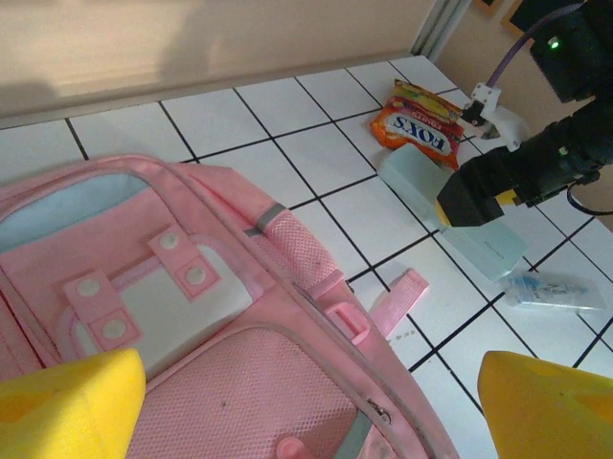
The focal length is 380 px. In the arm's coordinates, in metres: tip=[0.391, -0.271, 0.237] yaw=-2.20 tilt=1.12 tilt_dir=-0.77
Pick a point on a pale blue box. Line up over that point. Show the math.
Pale blue box: pixel (412, 183)
Where the gripper would land: (227, 450)
Error right in the picture ≈ 0.188 m
Error up in the picture ≈ 0.292 m
Picture right, in the arm's axes = (cos(yaw), sin(yaw)) = (cos(-2.20), sin(-2.20)) = (-0.589, -0.808)
Picture up, in the arm's axes = (-sin(yaw), cos(yaw)) = (0.808, -0.589)
Move = error right × picture right + error up × picture up = 0.188 × (-0.589, -0.808) + 0.292 × (0.808, -0.589) = (0.125, -0.324) m
Goal = tip + move = (0.391, -0.271) + (0.125, -0.324) = (0.516, -0.595) m
Distance to move = √(0.125² + (-0.324)²) = 0.347 m
Already lined up (within 0.02 m)? 0.347 ≥ 0.02, so no
